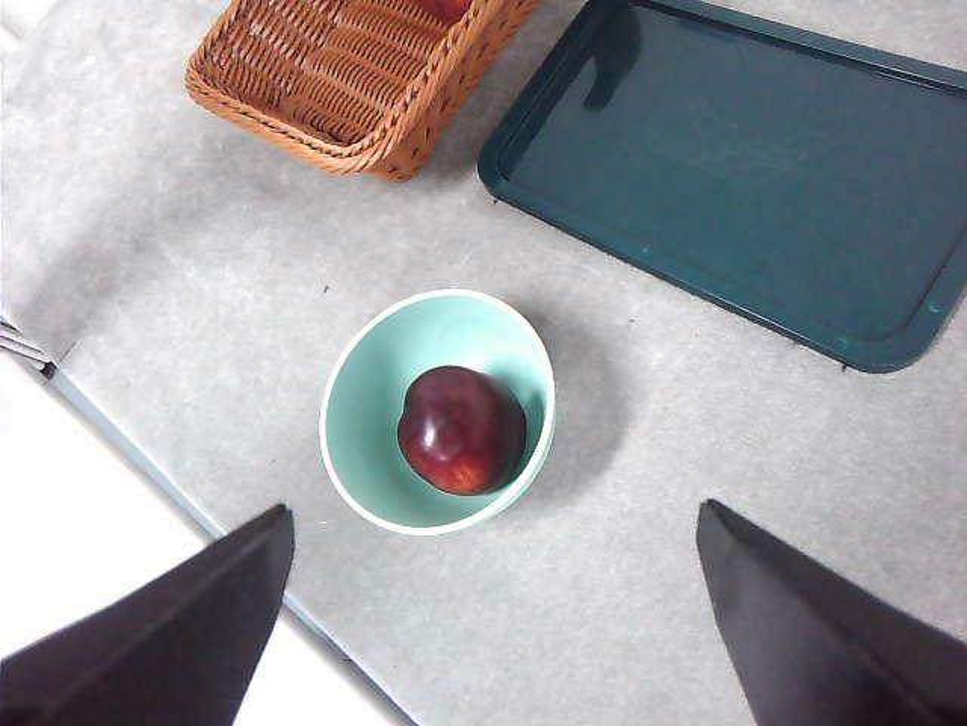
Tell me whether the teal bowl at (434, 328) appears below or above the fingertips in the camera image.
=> Above
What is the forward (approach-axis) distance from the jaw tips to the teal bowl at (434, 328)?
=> 24.0 centimetres
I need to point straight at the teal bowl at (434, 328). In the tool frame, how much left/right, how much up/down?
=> Left by 3.3 centimetres and down by 4.3 centimetres
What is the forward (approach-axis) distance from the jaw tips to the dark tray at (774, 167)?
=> 27.1 centimetres
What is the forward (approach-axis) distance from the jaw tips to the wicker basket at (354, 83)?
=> 41.3 centimetres
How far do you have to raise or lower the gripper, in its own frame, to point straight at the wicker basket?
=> Up by 8.0 centimetres
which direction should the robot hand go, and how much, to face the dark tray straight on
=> Right by 14.8 centimetres and up by 3.7 centimetres
